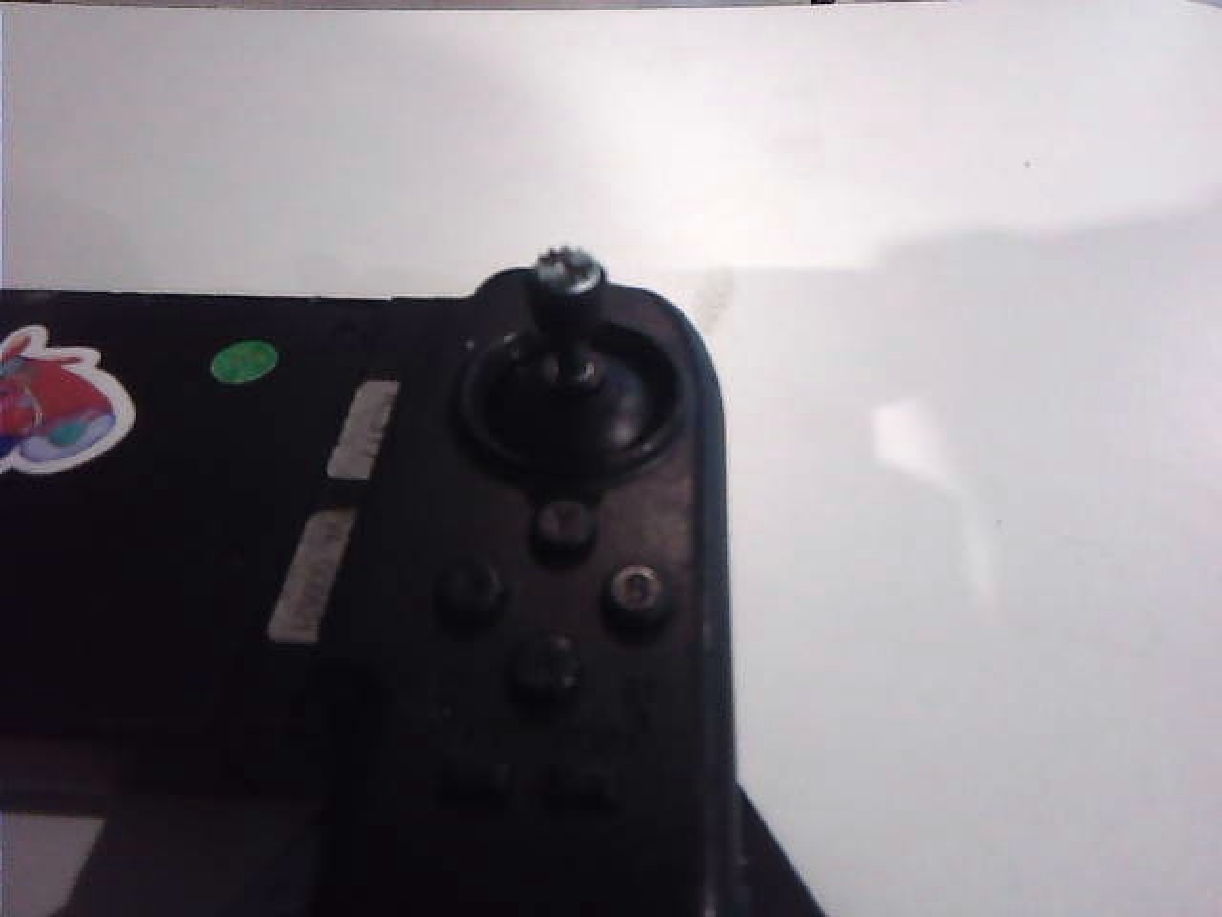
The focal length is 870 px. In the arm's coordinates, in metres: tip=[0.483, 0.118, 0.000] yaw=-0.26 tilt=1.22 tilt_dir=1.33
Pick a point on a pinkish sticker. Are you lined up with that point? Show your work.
Pinkish sticker: pixel (65, 411)
Where the gripper would land, going straight down: (540, 793)
Error right in the image ≈ -0.078 m
Error up in the image ≈ 0.055 m
Image right, in the arm's axes = (cos(yaw), sin(yaw)) = (cos(-0.26), sin(-0.26)) = (0.966, -0.257)
Image up, in the arm's axes = (-sin(yaw), cos(yaw)) = (0.257, 0.966)
Move = error right × image right + error up × image up = -0.078 × (0.966, -0.257) + 0.055 × (0.257, 0.966) = (-0.061, 0.073) m
New position = tip + move = (0.483, 0.118) + (-0.061, 0.073) = (0.422, 0.191) m
Distance to move = √((-0.061)² + 0.073²) = 0.095 m
Lined up (within 0.02 m)? 0.095 ≥ 0.02, so no
